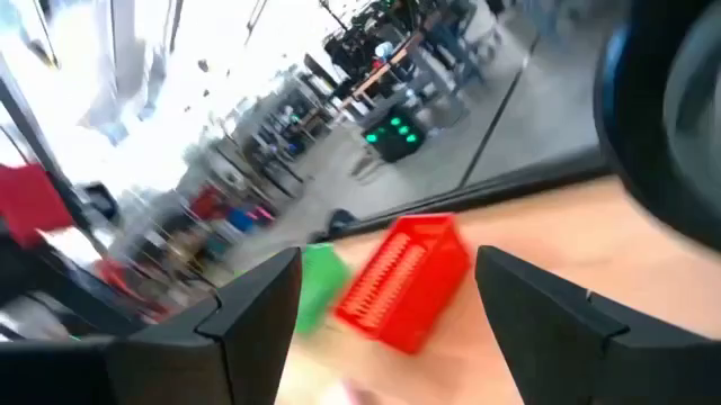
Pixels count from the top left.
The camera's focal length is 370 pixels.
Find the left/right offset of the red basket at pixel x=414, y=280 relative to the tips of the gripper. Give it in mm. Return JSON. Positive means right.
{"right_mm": 42}
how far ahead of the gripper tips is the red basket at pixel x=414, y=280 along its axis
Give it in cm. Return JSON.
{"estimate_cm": 20.5}
